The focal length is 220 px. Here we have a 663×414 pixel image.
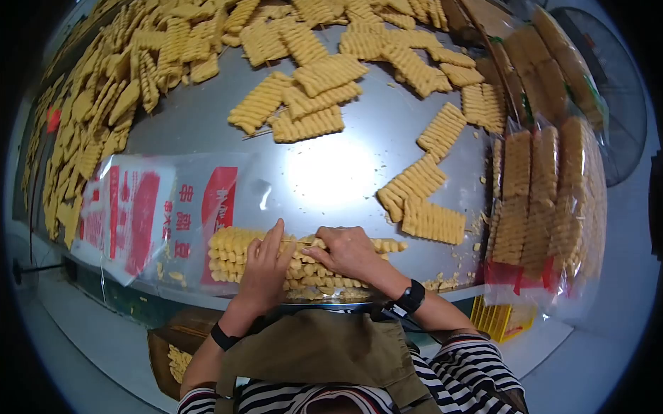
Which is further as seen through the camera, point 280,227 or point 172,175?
point 172,175

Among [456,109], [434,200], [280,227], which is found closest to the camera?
[280,227]

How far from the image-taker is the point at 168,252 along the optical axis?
38.4cm

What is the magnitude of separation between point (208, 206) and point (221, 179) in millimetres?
64

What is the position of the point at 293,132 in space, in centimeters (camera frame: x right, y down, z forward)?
(-7.5, -14.9, 41.1)

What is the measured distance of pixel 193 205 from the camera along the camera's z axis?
401 millimetres

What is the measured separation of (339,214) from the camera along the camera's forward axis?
1.417ft

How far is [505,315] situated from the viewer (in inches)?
37.01

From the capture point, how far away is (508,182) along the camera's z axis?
400 mm

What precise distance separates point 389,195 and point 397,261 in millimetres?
139

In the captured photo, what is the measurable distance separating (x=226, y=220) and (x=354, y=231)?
259mm

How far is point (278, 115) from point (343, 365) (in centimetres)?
43.4

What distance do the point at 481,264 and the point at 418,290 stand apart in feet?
1.056

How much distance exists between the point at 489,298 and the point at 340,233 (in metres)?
0.427

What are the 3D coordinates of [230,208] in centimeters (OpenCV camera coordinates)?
(-20.5, 0.3, 40.7)

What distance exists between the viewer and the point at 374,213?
0.444 meters

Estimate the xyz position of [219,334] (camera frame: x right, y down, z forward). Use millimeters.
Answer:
(-173, 197, 261)

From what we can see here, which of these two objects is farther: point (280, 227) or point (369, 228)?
point (369, 228)

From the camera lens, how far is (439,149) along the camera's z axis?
0.449m

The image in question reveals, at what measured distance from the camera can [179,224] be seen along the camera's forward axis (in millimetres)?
395

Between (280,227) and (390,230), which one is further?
(390,230)

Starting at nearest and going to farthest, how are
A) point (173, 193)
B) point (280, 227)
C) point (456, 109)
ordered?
1. point (280, 227)
2. point (173, 193)
3. point (456, 109)

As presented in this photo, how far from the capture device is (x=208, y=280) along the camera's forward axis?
0.384m
